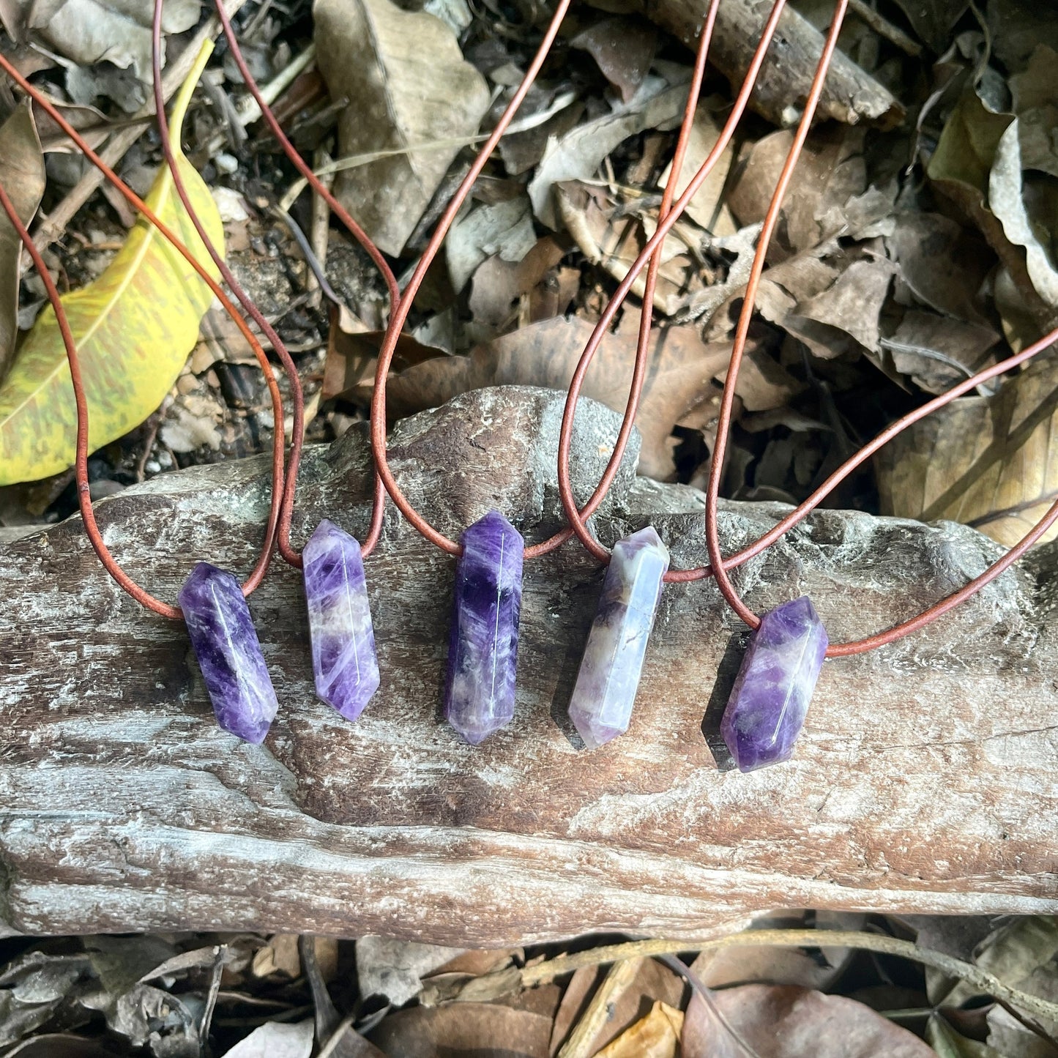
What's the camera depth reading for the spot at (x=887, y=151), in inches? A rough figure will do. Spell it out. ten inches
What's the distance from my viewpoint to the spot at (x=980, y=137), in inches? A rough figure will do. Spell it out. ten inches
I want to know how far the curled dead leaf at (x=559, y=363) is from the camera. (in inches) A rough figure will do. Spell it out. ten inches
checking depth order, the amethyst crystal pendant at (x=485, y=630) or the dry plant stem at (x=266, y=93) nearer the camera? the amethyst crystal pendant
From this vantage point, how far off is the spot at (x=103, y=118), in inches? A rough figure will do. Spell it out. ten inches
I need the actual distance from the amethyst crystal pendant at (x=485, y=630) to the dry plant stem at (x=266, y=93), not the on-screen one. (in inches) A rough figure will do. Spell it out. five inches
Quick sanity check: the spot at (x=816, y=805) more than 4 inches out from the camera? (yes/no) yes
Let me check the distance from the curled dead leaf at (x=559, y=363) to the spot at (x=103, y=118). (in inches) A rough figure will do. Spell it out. four inches
